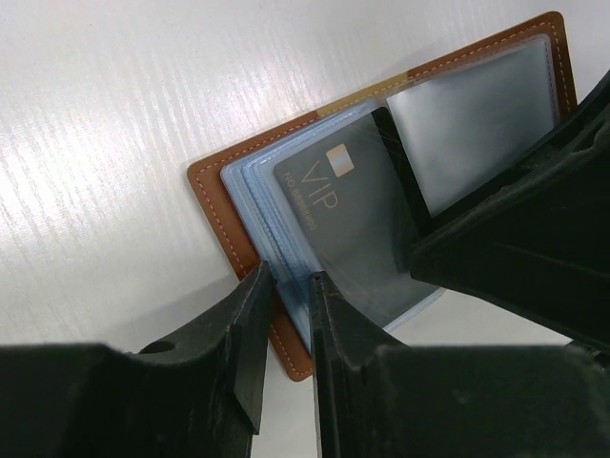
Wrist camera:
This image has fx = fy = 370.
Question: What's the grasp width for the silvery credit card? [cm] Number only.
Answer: 4.5

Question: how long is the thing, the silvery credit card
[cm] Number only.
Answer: 8.3

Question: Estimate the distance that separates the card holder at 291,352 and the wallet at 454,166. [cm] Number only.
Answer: 10.5

